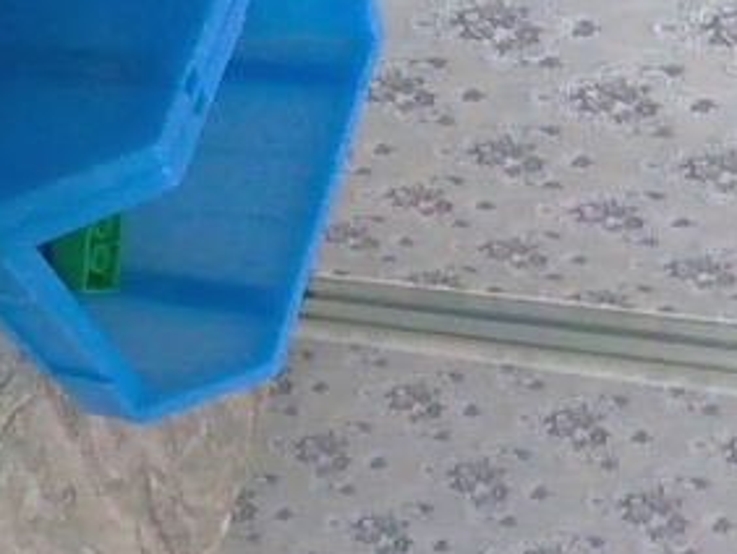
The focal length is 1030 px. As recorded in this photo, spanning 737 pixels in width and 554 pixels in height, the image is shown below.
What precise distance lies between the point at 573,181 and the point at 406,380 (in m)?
0.238

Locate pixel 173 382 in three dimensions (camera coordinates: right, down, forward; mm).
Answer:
(-89, 48, 460)

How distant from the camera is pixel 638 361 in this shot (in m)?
0.833

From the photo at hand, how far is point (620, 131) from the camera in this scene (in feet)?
2.163

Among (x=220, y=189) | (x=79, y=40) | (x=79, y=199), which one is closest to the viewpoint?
(x=79, y=199)

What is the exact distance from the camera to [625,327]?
0.831m

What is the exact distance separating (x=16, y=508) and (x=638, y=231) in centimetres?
46.6

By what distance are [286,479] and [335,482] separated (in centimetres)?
4.1

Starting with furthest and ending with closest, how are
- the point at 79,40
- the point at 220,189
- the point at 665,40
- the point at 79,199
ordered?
the point at 665,40 → the point at 220,189 → the point at 79,40 → the point at 79,199

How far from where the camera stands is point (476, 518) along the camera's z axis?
0.789 metres

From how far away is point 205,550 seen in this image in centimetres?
69.8

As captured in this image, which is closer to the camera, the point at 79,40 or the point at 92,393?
the point at 79,40

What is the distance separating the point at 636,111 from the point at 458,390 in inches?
11.61

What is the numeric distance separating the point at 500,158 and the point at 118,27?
382 mm

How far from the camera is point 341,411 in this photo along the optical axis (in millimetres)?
857

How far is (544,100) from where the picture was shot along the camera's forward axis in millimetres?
650

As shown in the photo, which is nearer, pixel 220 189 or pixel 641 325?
pixel 220 189

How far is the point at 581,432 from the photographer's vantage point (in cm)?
81.6

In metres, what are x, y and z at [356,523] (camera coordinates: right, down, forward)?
(-0.009, 0.194, 0.799)

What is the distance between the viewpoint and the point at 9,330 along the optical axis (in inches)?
16.10

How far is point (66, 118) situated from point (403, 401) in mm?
550

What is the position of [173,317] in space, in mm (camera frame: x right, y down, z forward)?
(-92, 19, 479)
